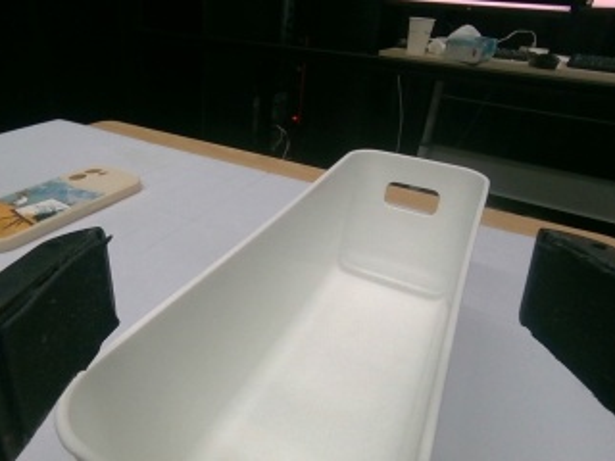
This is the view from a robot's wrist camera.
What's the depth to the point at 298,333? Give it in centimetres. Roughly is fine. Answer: About 28 centimetres from the camera.
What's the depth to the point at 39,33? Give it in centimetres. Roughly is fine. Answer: About 129 centimetres from the camera.
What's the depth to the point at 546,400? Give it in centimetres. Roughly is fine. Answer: About 25 centimetres from the camera.
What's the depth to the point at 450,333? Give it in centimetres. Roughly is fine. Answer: About 15 centimetres from the camera.
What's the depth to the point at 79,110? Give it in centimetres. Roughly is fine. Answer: About 149 centimetres from the camera.
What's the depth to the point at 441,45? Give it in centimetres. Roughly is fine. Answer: About 130 centimetres from the camera.
